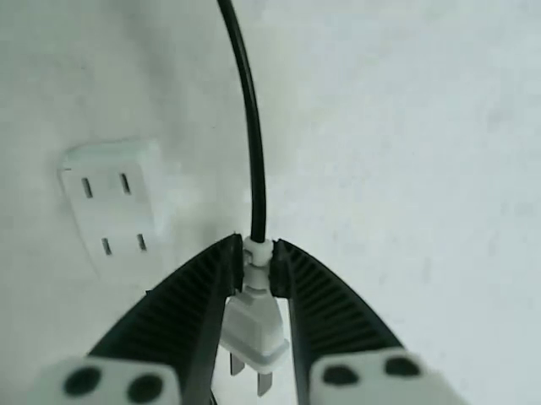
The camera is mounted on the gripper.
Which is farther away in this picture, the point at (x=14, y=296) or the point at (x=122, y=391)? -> The point at (x=14, y=296) sits farther back.
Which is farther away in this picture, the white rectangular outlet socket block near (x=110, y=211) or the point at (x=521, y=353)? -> The point at (x=521, y=353) sits farther back.
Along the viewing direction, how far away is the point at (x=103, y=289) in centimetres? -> Looks like 15.9 cm.
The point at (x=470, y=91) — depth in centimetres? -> Roughly 14.1 cm from the viewpoint.
